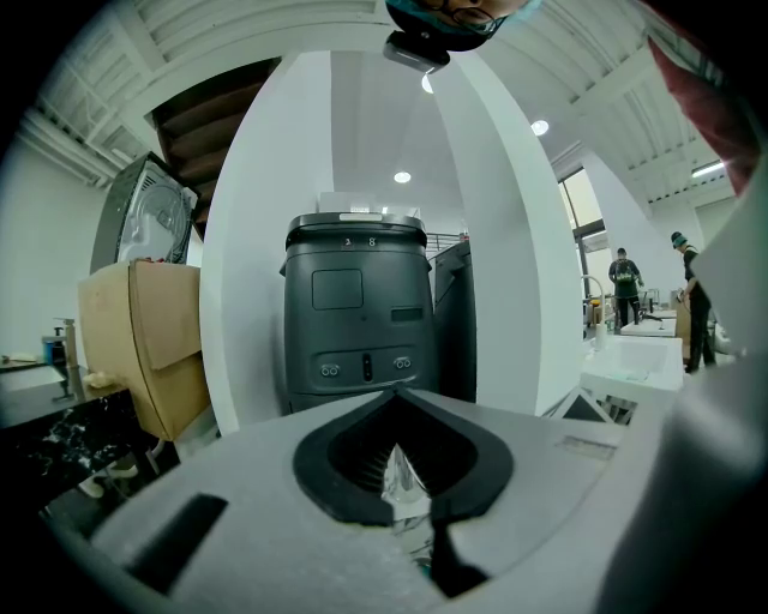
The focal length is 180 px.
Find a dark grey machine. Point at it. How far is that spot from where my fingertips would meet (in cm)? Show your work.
Where the fingertips would meet: at (400, 387), depth ≈ 11.0 cm
Dark grey machine: at (357, 311), depth ≈ 54.5 cm
Forward = object depth − fingertip depth = 54.5 − 11.0 = 43.5 cm
Right of the fingertips ≈ -10.3 cm
Down from the fingertips ≈ -3.3 cm
Straight-line distance = √(forward² + right² + down²) = √(43.5² + (-10.3)² + (-3.3)²) = 44.8 cm
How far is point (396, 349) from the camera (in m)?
0.567
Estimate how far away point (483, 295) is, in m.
0.510
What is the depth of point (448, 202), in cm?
575.1
